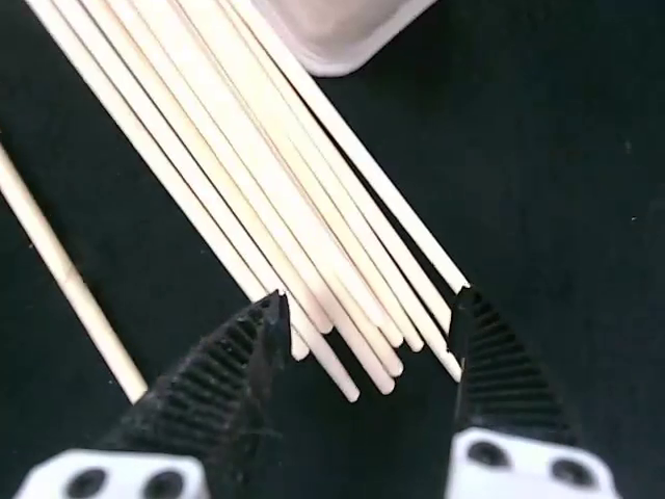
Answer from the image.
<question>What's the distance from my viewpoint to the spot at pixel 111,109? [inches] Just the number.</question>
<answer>5.5</answer>
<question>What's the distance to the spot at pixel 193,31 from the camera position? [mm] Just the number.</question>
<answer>142</answer>
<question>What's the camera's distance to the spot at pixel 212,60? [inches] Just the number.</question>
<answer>5.7</answer>
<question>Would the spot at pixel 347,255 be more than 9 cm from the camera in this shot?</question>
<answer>Yes</answer>
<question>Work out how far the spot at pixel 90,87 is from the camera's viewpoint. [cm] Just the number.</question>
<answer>13.9</answer>
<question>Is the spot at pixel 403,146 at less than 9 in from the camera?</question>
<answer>Yes</answer>
